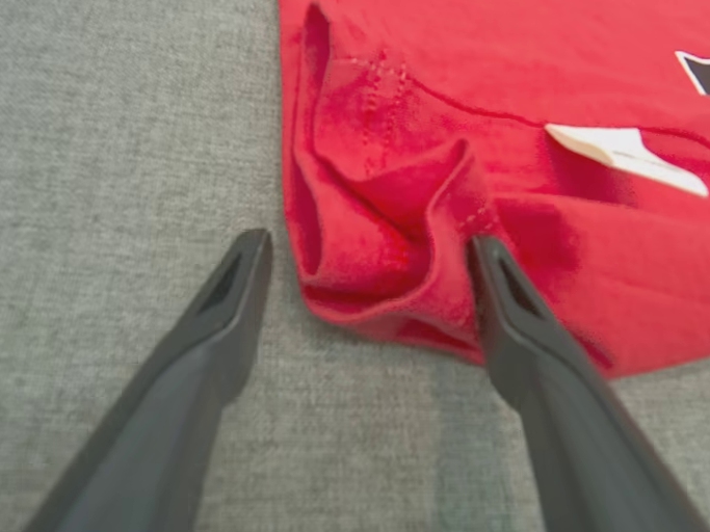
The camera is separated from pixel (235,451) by 8.4 centimetres.
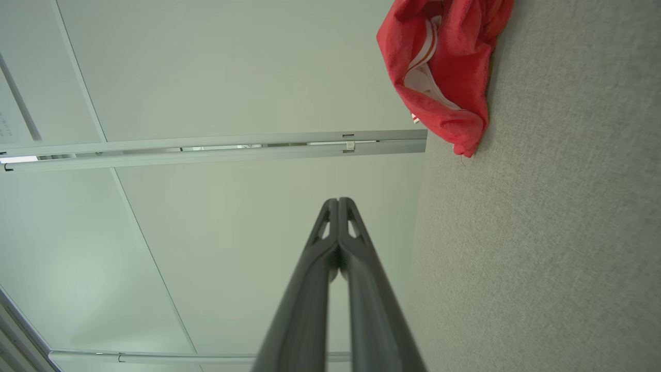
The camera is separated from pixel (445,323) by 33.4 centimetres.
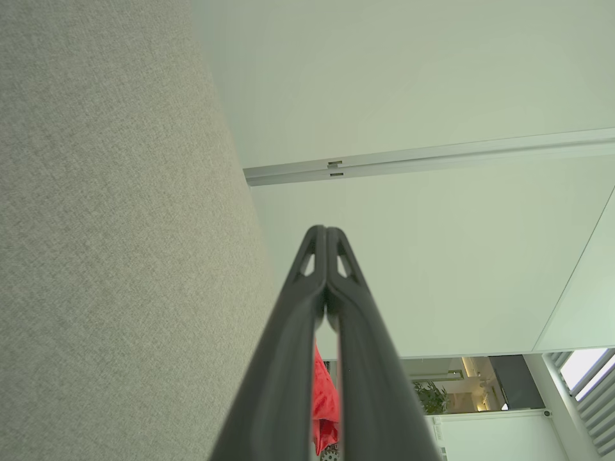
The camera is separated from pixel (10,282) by 13.7 centimetres.
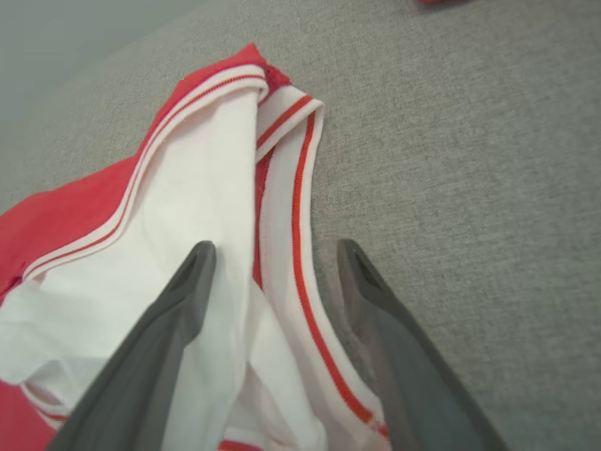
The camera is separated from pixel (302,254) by 11.7 centimetres.
